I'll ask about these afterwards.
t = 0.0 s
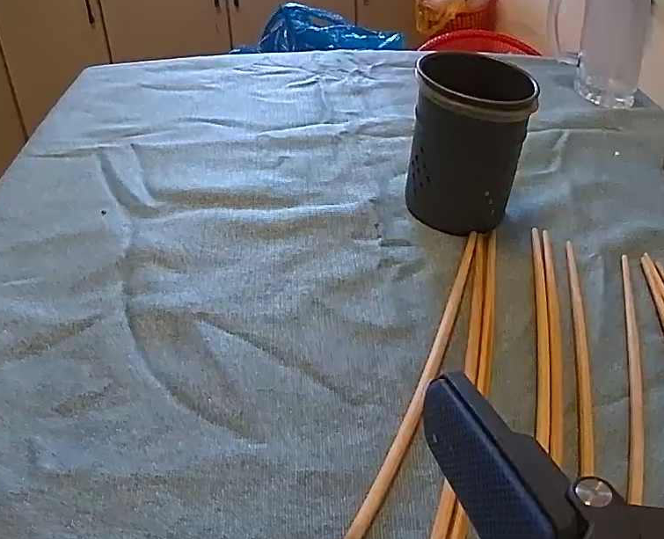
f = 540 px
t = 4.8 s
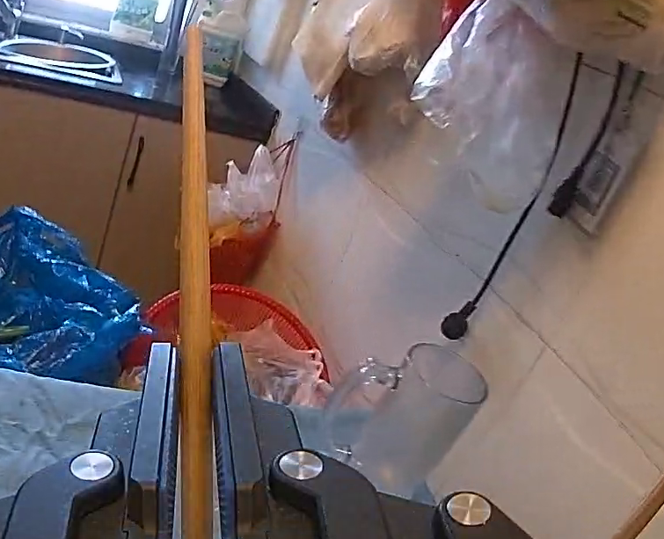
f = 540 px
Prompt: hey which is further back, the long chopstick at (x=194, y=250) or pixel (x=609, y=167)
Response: pixel (x=609, y=167)

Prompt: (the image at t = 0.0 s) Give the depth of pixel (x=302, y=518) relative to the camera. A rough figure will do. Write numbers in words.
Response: two hundred twelve millimetres

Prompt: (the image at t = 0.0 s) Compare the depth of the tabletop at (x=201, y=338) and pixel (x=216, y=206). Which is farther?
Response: pixel (x=216, y=206)

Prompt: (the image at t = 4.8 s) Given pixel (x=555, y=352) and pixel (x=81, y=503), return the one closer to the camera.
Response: pixel (x=81, y=503)

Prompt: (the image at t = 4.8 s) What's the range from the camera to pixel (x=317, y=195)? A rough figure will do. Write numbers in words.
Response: one thousand ninety-two millimetres

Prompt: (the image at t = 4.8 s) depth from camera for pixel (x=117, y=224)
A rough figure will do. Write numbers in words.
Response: one thousand two hundred ninety-two millimetres

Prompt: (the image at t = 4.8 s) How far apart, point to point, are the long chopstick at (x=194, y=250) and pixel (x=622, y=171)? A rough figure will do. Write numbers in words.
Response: five hundred thirty-five millimetres

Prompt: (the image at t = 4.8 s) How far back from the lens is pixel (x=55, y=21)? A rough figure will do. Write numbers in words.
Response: one thousand four hundred sixteen millimetres

